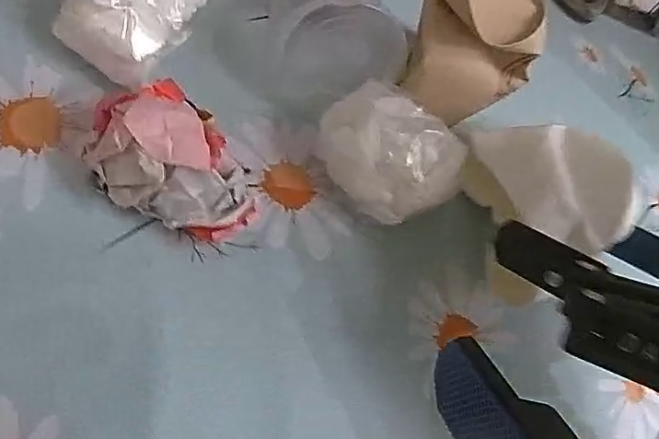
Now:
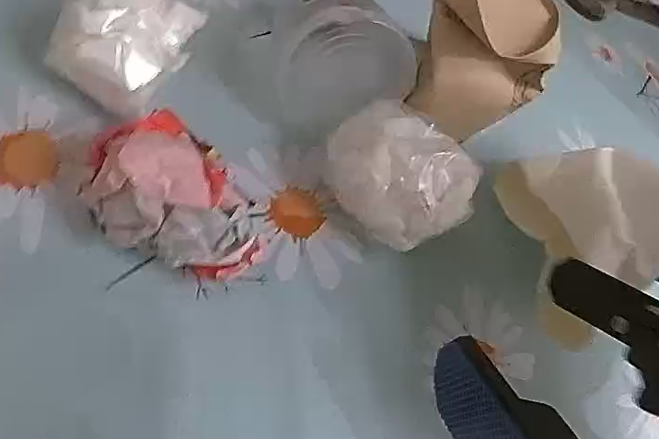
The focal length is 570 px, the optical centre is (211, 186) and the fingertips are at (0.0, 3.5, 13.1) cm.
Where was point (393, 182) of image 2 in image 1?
[382, 157]
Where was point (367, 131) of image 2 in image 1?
[359, 108]
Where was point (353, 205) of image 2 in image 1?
[343, 179]
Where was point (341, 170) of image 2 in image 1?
[332, 145]
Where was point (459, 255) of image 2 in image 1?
[444, 232]
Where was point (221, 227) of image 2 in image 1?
[218, 189]
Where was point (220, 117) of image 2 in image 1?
[218, 91]
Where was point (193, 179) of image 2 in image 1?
[195, 140]
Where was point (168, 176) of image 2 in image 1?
[171, 137]
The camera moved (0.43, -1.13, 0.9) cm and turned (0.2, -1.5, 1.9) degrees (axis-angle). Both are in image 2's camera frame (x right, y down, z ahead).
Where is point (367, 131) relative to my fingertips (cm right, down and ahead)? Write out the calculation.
Match in image 1: (359, 108)
Lens distortion: small
With the camera's turn undone = (359, 108) rotated by (-0.2, 1.5, -1.9) degrees = (372, 104)
Shift in y = 104 - 131 = -27 px
Pixels from centre = 104 - 186 = -82 px
Depth = (focal length × move down - pixels from centre × move ahead) / shift = (570 × (-1.13) - (-82) × 0.9) / (-27) = (-644.1 - (-73.8)) / (-27) = -570.3 / (-27) = 21.1 cm
Right of the camera ≈ 6.0 cm
Down from the camera ≈ -2.1 cm
From the fingertips = (right, down, depth) - fingertips = (6.0, -2.1, 21.1) - (0.0, 3.5, 13.1) = (6.0, -5.6, 8.0) cm
Would closing now pinch that exact spot? no
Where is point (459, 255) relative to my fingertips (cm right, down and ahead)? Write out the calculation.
Match in image 1: (444, 232)
Lens distortion: too large to triangulate
Depth ≈ 23.0 cm
Right of the camera ≈ 10.8 cm
Down from the camera ≈ 3.0 cm
From the fingertips = (right, down, depth) - fingertips = (10.8, 3.0, 23.0) - (0.0, 3.5, 13.1) = (10.8, -0.5, 9.9) cm
Would closing now pinch that exact spot? no
